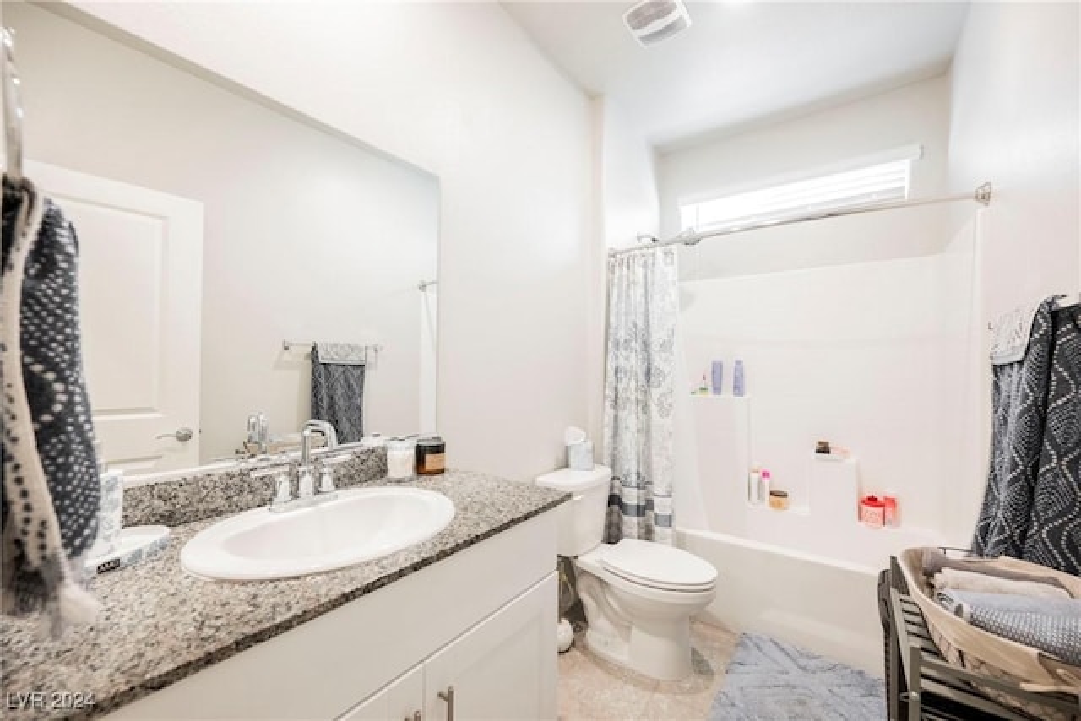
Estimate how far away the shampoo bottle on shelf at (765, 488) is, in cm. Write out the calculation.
Edge pixels: (765, 469), (765, 504)
Actual size ≈ 18.6 cm
Apparent size = 504 - 469 = 35 px
Focal length ≈ 440 px
Distance from the camera = focal length × actual size / apparent size = 440 × 18.6 / 35 = 233.8 cm
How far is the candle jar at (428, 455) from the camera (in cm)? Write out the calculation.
Edge pixels: (430, 436), (430, 475)
Actual size ≈ 12.1 cm
Apparent size = 475 - 436 = 39 px
Distance from the camera = focal length × actual size / apparent size = 440 × 12.1 / 39 = 136.5 cm
